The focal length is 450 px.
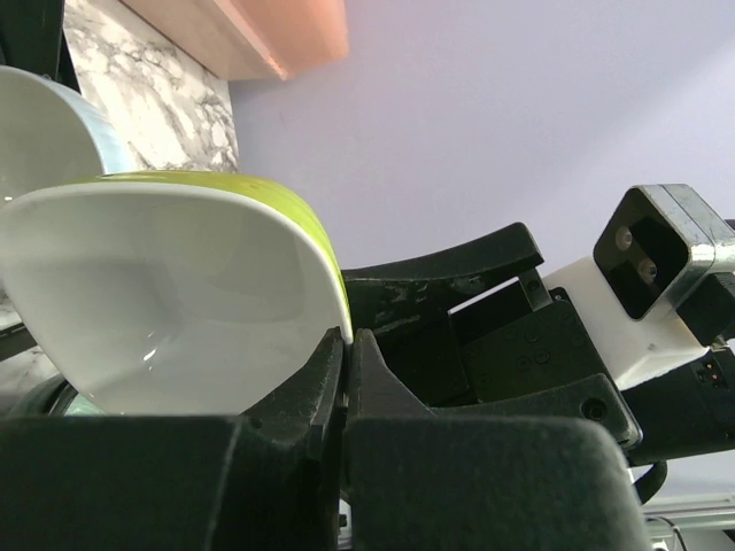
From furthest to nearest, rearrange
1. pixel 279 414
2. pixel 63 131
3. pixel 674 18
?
pixel 674 18 > pixel 63 131 > pixel 279 414

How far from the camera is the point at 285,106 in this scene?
0.776m

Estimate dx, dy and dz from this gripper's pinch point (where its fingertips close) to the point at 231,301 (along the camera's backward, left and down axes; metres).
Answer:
(-0.026, 0.048, -0.011)

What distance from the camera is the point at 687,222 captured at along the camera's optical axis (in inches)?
6.25

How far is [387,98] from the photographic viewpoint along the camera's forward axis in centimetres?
75.8

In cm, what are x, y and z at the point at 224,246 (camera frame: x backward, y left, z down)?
(-15.6, 5.1, -1.2)

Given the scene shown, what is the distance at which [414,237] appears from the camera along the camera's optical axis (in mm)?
783

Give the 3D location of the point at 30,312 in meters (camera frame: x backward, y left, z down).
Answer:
(-0.138, 0.106, 0.010)

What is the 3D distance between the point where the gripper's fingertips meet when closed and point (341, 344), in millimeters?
23

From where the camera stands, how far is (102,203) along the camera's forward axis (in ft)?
0.427

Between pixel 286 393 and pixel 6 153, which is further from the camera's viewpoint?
pixel 6 153

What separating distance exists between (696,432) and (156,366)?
237 millimetres

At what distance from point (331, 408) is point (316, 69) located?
785mm

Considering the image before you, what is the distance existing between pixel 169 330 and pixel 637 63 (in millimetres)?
810

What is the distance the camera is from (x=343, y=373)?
0.368 ft

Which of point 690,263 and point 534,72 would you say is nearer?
point 690,263

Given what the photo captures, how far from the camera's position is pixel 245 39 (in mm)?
546

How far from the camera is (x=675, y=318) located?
174 millimetres

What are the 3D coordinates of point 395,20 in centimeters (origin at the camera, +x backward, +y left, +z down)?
(-74.1, -4.0, -43.3)

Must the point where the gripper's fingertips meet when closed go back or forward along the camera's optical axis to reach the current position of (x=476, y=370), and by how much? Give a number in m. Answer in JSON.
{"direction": "forward", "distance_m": 0.044}

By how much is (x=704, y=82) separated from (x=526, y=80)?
0.883ft

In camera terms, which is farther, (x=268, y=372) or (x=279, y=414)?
(x=268, y=372)

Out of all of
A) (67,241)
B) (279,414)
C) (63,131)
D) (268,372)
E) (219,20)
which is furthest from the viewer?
(219,20)

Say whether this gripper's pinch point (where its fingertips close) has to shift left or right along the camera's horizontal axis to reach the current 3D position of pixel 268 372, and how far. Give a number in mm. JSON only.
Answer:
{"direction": "left", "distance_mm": 33}

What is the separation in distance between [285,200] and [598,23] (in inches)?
30.84

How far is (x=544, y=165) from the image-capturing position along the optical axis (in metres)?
0.741

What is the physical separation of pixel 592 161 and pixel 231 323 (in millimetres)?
722
